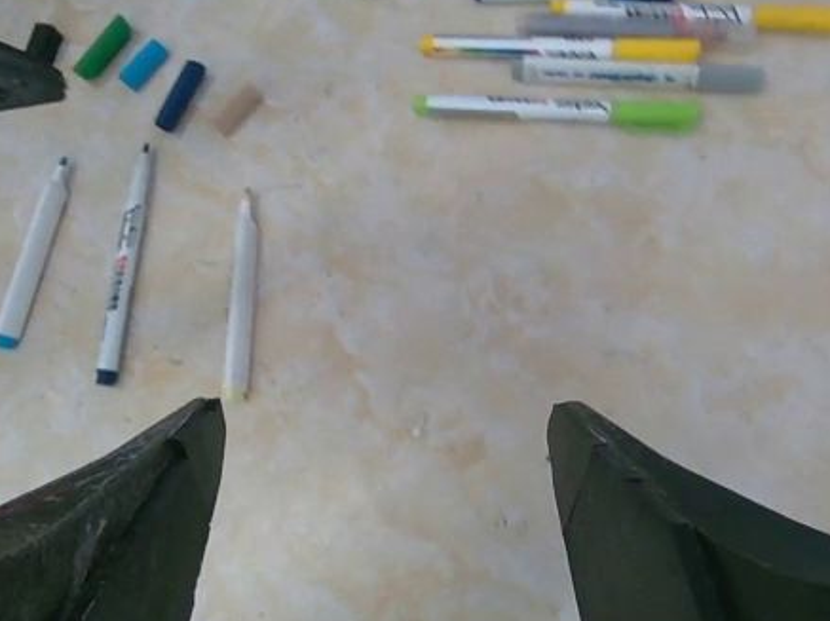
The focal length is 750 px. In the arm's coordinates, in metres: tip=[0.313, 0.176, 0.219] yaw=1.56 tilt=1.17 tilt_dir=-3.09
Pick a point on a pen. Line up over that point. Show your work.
Pen: pixel (135, 207)
Where the gripper would land: (452, 486)
Offset right in the picture ≈ -0.167 m
Offset up in the picture ≈ 0.145 m
Picture right, in the arm's axes = (cos(yaw), sin(yaw)) = (cos(1.56), sin(1.56)) = (0.011, 1.000)
Picture up, in the arm's axes = (-sin(yaw), cos(yaw)) = (-1.000, 0.011)
Move = offset right · picture right + offset up · picture up = -0.167 · (0.011, 1.000) + 0.145 · (-1.000, 0.011) = (-0.147, -0.165) m
New position = tip + move = (0.313, 0.176) + (-0.147, -0.165) = (0.166, 0.011) m
Length of the move = √((-0.147)² + (-0.165)²) = 0.221 m
Lined up before the move (within 0.02 m)? 0.221 ≥ 0.02, so no
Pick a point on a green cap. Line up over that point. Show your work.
Green cap: pixel (639, 112)
Where the gripper would land: (452, 486)
Offset right in the picture ≈ 0.096 m
Offset up in the picture ≈ 0.177 m
Picture right, in the arm's axes = (cos(yaw), sin(yaw)) = (cos(1.56), sin(1.56)) = (0.011, 1.000)
Picture up, in the arm's axes = (-sin(yaw), cos(yaw)) = (-1.000, 0.011)
Move = offset right · picture right + offset up · picture up = 0.096 · (0.011, 1.000) + 0.177 · (-1.000, 0.011) = (-0.176, 0.098) m
New position = tip + move = (0.313, 0.176) + (-0.176, 0.098) = (0.137, 0.274) m
Length of the move = √((-0.176)² + 0.098²) = 0.201 m
Lined up before the move (within 0.02 m)? 0.201 ≥ 0.02, so no
